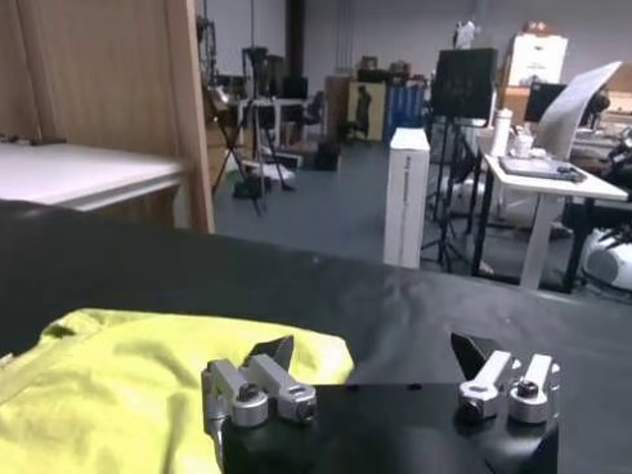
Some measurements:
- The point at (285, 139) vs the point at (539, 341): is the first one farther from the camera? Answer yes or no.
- Yes.
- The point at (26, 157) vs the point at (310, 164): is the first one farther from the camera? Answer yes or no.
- No.
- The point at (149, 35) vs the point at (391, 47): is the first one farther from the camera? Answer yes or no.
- No.
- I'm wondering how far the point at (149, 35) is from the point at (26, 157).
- Roughly 0.59 metres in a straight line.
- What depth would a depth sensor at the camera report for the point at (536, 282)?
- Approximately 1.41 metres.
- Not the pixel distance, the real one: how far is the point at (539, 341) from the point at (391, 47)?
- They're about 7.32 metres apart.
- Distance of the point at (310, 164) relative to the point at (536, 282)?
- ~4.26 metres
